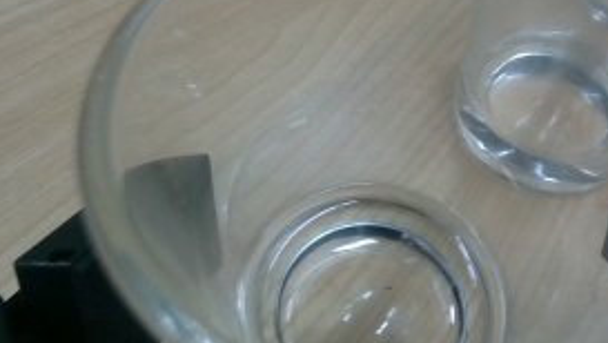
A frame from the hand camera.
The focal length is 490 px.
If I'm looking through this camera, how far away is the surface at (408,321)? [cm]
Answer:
Maybe 11.4 cm.
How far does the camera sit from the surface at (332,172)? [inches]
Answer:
About 5.5 in from the camera.
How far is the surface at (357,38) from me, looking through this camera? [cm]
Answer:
18.0 cm or so.
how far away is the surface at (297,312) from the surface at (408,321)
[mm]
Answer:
Roughly 28 mm.
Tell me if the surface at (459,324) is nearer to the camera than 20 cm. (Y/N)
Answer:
Y.
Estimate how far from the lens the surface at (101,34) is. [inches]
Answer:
It's roughly 7.2 in from the lens.
